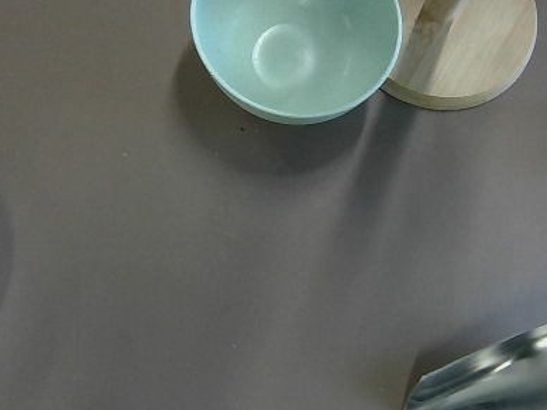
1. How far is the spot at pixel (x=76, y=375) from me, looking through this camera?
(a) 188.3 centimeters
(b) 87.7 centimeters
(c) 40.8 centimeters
c
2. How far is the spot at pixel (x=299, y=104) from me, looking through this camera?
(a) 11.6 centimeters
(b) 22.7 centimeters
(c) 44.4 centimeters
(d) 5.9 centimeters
c
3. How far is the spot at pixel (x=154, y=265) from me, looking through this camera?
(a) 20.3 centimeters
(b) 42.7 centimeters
b
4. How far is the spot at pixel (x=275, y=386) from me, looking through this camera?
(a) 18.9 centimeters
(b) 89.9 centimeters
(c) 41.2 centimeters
c
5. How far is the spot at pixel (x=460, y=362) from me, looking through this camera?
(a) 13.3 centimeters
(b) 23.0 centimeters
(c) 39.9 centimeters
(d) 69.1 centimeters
c
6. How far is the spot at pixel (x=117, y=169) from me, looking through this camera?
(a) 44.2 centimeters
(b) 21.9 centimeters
a
